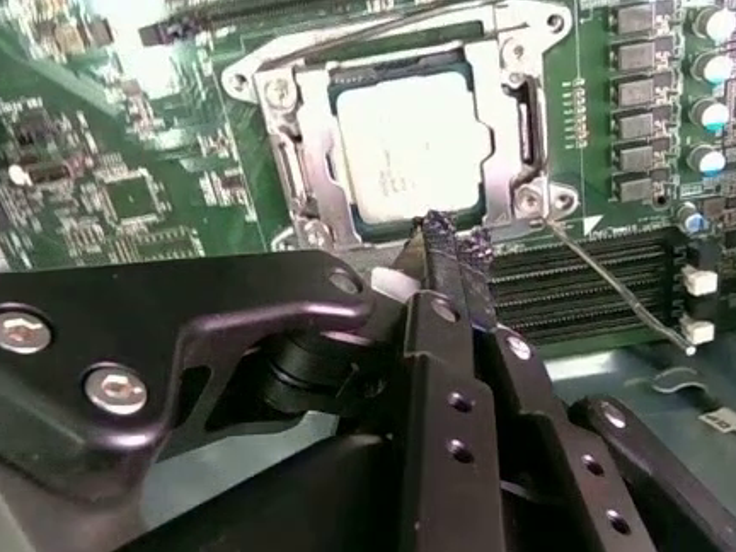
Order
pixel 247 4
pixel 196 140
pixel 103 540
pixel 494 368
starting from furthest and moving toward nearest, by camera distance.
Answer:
pixel 196 140 > pixel 247 4 > pixel 494 368 > pixel 103 540

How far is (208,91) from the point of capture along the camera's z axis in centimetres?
20.7

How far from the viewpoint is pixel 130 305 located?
84 mm

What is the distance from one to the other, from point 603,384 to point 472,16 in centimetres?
13.4

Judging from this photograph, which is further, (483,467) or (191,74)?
(191,74)

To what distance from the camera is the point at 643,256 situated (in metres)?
0.228

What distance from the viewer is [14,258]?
23.6 cm

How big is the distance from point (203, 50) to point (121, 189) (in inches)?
2.13

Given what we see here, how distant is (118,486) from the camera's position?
70 mm

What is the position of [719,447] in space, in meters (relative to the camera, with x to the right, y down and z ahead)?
(0.109, 0.053, 0.204)

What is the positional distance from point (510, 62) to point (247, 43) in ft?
0.249

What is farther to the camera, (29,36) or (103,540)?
(29,36)

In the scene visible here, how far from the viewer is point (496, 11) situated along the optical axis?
0.632 ft

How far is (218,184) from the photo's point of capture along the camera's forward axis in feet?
0.726

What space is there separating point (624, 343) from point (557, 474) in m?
0.173

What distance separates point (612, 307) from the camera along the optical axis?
0.239 m

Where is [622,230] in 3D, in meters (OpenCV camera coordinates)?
(0.086, -0.015, 0.226)
